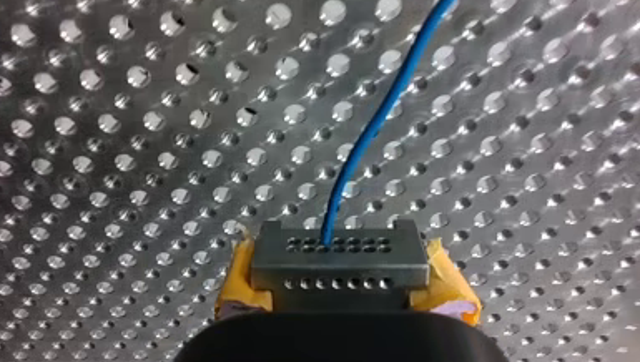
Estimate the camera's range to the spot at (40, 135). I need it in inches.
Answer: About 8.8 in.
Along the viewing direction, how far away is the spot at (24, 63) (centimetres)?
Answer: About 20.4 cm.
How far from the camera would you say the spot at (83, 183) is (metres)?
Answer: About 0.237 m.
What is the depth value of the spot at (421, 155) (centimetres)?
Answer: About 21.4 cm.
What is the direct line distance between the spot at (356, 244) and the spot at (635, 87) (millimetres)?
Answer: About 138 mm.
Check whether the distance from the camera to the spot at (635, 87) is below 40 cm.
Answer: Yes.
